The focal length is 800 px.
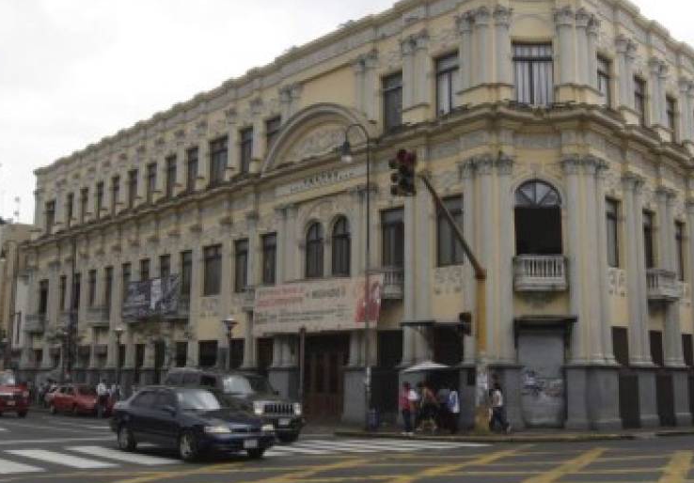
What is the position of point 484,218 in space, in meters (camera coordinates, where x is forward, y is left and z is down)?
(27.59, -4.82, -0.81)

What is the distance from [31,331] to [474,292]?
37.5 m

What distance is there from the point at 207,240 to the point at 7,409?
11.9m

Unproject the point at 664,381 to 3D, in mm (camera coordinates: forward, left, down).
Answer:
(29328, -12014, 5318)

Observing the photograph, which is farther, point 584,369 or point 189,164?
point 189,164

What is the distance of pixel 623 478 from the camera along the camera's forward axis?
1304 cm

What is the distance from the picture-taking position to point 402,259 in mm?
30777

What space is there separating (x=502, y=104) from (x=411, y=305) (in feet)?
26.2

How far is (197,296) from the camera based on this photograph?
4061 cm

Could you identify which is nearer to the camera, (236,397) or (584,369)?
(236,397)

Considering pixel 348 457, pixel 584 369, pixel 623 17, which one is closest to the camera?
pixel 348 457

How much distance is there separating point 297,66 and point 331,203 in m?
7.39

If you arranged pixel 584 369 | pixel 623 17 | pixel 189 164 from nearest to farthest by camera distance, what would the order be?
pixel 584 369 → pixel 623 17 → pixel 189 164

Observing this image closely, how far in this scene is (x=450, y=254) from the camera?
28910 millimetres

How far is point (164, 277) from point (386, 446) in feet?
80.1

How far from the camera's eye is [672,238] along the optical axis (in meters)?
31.8

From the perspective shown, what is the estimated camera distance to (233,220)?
39318 millimetres

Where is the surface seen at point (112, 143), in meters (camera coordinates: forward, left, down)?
(50.73, 14.49, -6.09)

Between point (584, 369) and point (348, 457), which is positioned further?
point (584, 369)

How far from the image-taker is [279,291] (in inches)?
1339

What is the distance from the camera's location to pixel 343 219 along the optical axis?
3352 cm

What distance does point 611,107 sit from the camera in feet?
98.6

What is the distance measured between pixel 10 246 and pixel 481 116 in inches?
1784
